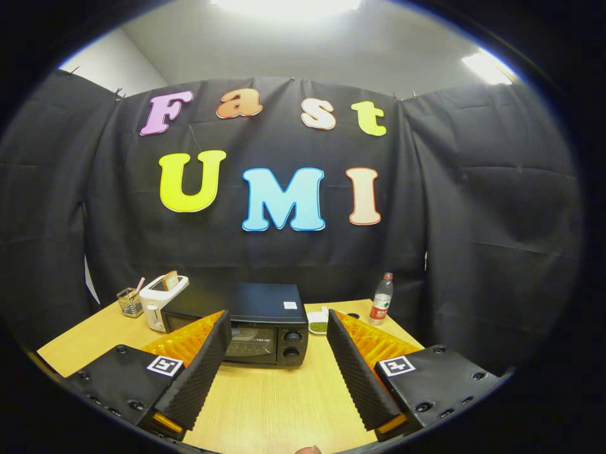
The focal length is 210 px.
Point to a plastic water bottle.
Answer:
[382,298]

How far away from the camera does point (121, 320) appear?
1.372 ft

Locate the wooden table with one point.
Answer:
[279,404]

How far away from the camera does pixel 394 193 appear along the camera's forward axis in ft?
3.29

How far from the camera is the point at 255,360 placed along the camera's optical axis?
0.38 meters

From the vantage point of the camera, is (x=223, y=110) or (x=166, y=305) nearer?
(x=166, y=305)

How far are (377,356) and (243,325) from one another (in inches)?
14.33

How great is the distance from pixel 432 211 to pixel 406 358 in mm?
1053

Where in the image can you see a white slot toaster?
[161,301]

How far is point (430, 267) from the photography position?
0.88 meters

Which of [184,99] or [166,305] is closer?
[166,305]

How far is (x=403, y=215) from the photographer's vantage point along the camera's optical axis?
3.233 ft

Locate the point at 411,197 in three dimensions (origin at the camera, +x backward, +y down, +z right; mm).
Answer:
(-983, -185, 575)

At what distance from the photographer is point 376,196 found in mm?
1000

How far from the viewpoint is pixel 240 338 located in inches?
14.68

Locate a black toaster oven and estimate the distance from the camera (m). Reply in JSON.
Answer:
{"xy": [265, 322], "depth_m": 0.374}

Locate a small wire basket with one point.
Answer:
[129, 301]

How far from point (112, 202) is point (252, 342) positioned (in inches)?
39.82

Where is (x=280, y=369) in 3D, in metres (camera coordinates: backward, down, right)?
(-0.376, 0.387, -0.044)

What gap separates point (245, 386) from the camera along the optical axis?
0.983 ft

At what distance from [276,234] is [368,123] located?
0.89 m
